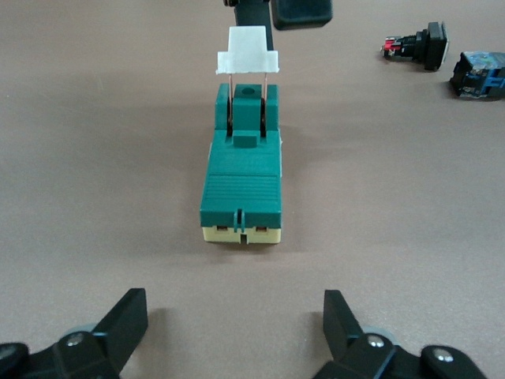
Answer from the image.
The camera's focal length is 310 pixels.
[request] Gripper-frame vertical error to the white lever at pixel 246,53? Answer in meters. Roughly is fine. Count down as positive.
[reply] -0.15
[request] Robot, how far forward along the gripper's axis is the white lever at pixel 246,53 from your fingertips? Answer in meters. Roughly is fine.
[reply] 0.05
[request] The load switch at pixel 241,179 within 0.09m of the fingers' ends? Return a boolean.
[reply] true
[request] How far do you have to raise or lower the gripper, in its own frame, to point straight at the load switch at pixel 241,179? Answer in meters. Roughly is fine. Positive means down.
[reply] -0.07
